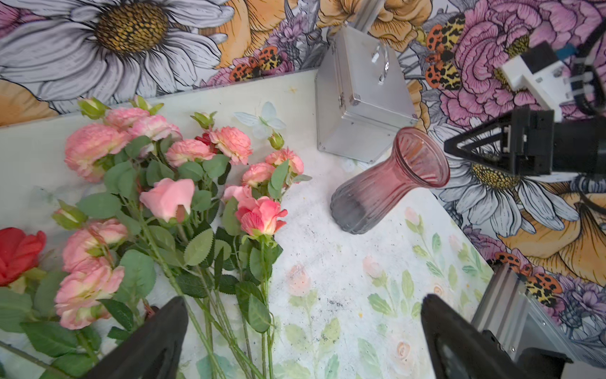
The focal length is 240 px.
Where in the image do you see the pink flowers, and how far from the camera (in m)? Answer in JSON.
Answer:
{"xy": [166, 198], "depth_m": 0.311}

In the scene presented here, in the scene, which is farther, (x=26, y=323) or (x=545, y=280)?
(x=545, y=280)

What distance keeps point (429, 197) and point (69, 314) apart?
71.4cm

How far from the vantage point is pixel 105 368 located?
0.217 feet

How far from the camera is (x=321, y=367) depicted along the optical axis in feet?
1.251

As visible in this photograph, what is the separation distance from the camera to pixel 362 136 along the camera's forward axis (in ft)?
1.719

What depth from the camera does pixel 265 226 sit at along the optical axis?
35.9 centimetres

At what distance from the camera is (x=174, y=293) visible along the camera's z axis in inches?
13.92

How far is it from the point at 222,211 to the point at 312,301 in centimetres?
21.4

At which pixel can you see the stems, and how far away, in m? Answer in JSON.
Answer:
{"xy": [231, 340], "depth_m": 0.321}

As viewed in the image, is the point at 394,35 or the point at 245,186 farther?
the point at 394,35

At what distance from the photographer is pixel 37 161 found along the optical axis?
35.9 centimetres

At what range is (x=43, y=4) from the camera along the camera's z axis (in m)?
0.291

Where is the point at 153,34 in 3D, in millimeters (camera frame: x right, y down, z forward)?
(-251, -244, 392)

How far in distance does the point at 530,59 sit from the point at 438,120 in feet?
1.236

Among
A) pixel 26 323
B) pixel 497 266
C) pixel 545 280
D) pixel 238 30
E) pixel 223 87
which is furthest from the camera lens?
pixel 497 266

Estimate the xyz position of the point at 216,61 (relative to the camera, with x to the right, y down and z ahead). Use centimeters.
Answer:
(-18.8, -26.2, 51.1)

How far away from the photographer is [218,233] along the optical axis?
1.332 ft

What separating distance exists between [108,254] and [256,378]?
0.801 ft

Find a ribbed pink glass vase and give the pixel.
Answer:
[376,198]
